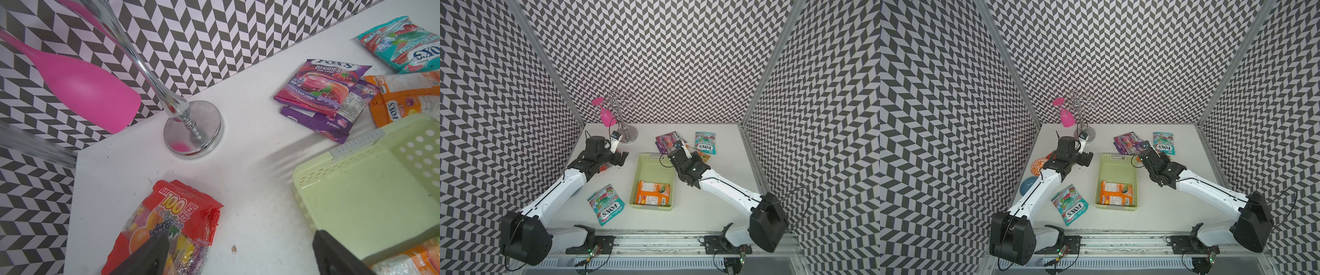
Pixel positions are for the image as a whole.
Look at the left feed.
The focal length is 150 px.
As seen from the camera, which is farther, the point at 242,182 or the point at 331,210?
the point at 242,182

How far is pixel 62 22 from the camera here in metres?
0.267

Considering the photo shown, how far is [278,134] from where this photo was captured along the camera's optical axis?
1.160 feet

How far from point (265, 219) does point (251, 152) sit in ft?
0.429

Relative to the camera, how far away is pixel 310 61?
1.315 ft

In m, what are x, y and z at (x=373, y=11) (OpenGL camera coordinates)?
(0.429, 0.385, -0.468)

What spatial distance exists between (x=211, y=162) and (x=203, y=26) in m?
0.293

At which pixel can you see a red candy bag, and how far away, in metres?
[171, 218], 0.264 metres

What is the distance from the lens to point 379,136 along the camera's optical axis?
0.221 m

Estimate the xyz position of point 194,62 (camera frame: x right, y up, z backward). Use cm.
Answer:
(-9.7, 20.6, -40.4)

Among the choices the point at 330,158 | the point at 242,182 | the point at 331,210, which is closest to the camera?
the point at 330,158

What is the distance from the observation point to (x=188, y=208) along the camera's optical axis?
0.887 feet

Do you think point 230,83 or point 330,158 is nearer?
point 330,158

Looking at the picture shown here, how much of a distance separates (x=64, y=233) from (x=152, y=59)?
426mm

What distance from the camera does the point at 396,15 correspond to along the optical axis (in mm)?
446

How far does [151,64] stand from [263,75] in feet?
0.957

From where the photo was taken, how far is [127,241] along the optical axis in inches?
10.56

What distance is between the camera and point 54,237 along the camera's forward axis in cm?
33.3
